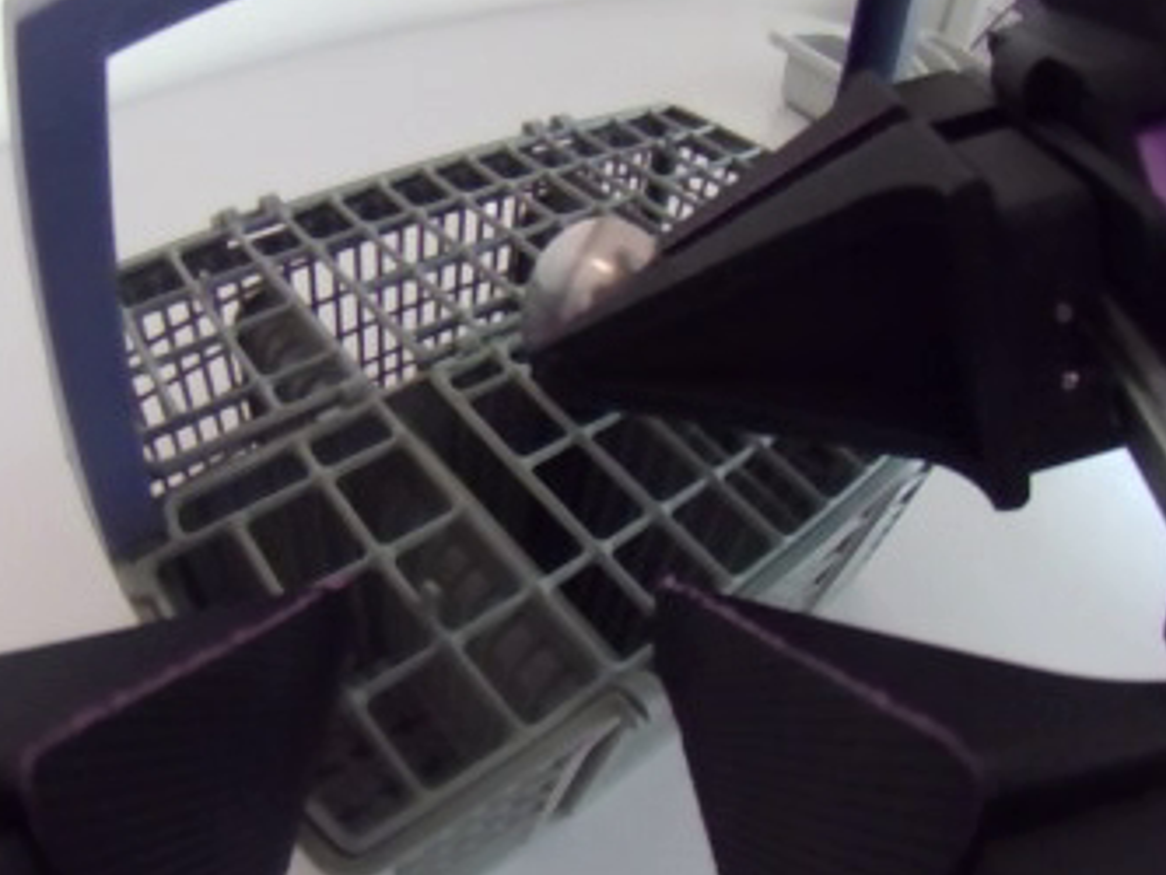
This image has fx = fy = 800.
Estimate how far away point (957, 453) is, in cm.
10.8
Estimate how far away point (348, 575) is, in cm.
12.2
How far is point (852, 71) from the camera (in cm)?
19.5
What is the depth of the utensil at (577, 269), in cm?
15.4
